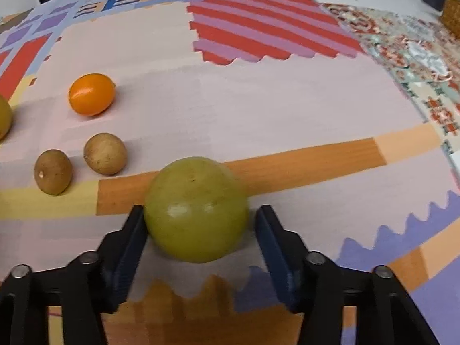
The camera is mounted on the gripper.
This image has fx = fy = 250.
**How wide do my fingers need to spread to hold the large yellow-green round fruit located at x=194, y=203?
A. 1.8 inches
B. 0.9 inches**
A

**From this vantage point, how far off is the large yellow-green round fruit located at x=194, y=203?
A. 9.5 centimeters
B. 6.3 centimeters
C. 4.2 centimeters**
A

